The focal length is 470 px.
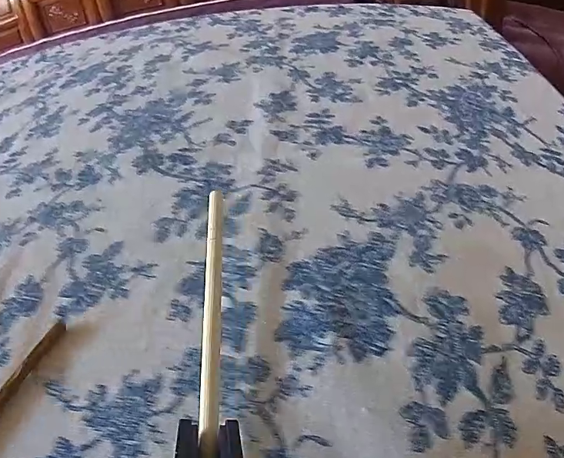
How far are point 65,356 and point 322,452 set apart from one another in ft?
0.37

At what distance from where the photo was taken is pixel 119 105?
1.200 ft

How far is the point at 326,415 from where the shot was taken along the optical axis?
0.15m

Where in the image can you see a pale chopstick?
(211, 302)

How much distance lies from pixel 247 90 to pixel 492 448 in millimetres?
296

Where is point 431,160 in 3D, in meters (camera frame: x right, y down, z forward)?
(0.085, -0.041, 0.261)

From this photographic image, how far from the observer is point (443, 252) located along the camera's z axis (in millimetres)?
207

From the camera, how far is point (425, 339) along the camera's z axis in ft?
0.56

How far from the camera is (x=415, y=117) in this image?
303 mm

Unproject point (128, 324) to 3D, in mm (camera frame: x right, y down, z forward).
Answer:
(-64, 39, 188)

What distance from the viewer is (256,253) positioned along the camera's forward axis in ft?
0.70

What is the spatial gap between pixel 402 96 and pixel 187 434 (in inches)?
11.30

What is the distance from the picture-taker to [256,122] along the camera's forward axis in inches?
12.20

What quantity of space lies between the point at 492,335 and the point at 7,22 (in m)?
1.46

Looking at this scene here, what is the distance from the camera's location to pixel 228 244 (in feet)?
0.72

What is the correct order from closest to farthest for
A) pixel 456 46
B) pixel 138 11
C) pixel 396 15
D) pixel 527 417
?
pixel 527 417 < pixel 456 46 < pixel 396 15 < pixel 138 11

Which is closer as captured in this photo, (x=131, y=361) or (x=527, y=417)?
(x=527, y=417)
